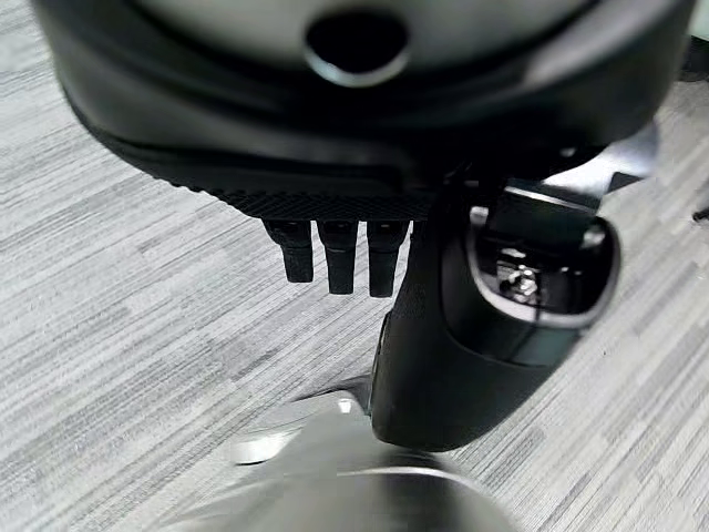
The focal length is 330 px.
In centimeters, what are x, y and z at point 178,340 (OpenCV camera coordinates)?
(-31.7, 9.9, 55.9)

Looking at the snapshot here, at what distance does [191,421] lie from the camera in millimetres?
537

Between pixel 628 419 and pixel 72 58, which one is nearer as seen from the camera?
pixel 72 58

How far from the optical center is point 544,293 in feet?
0.182

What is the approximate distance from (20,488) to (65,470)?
0.214ft

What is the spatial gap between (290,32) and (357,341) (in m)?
0.583

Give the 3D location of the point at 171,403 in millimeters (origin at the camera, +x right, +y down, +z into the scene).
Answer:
(-317, 195, 537)

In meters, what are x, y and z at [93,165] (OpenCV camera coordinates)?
(-0.490, -0.204, 0.595)

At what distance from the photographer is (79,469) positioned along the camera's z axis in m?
0.497

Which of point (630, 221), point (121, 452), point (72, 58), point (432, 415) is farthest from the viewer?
point (630, 221)

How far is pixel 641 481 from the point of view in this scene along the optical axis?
67.0 centimetres

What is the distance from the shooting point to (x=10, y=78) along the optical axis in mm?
602

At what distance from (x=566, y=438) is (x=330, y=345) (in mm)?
495

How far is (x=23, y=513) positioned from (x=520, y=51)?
762 millimetres

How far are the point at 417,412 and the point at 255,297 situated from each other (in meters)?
0.559

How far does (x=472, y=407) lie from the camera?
0.069 m

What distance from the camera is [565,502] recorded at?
62.9cm

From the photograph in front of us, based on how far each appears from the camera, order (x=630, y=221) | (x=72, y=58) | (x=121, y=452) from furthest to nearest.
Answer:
1. (x=630, y=221)
2. (x=121, y=452)
3. (x=72, y=58)

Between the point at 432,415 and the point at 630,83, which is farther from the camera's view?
the point at 432,415

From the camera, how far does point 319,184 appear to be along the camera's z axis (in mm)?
62

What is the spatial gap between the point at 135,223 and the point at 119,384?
0.269 meters

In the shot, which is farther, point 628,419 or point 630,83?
point 628,419

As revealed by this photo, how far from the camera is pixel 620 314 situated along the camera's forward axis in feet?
2.463
